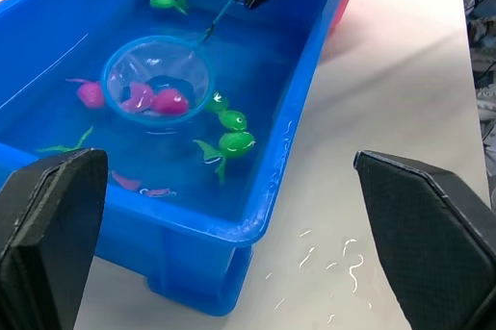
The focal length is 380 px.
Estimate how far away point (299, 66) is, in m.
0.22
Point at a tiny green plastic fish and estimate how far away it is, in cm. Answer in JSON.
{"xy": [164, 1], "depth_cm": 35.1}
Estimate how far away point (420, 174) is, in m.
0.07
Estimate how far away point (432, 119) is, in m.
0.35
